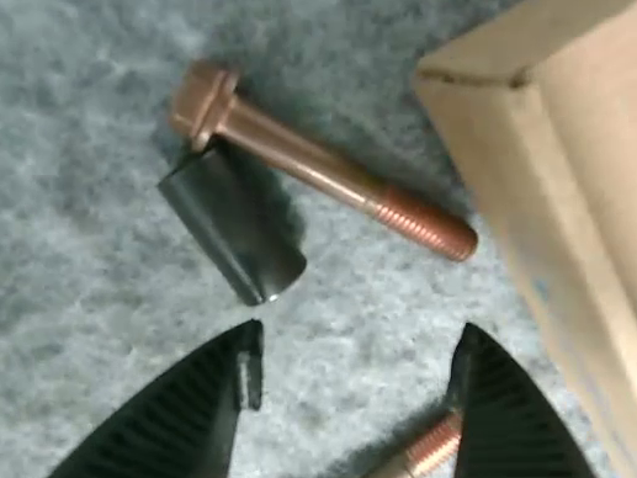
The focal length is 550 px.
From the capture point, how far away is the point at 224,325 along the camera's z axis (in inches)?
5.43

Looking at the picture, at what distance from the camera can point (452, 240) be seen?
126mm

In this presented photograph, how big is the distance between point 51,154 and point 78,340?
0.152ft

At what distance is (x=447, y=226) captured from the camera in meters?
0.125

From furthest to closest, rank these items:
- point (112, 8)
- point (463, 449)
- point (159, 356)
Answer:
point (159, 356) > point (112, 8) > point (463, 449)

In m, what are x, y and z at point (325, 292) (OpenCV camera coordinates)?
(0.002, 0.013, 0.136)

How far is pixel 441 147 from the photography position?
0.126 metres

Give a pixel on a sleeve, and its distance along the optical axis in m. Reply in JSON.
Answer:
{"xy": [232, 224], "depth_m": 0.116}

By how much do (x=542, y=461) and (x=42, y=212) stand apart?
0.371ft

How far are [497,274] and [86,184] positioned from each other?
0.099 m

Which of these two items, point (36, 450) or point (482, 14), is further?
point (36, 450)

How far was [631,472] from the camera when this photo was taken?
0.442ft

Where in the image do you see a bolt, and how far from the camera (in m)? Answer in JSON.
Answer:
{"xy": [316, 160], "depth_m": 0.118}

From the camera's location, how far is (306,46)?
118 mm

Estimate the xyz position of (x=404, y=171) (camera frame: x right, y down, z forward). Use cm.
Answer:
(2.0, -1.5, 12.8)

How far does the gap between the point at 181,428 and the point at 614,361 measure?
0.230ft

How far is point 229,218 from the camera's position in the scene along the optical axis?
11.6cm

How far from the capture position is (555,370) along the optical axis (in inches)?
5.78

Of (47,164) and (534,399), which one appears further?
(47,164)
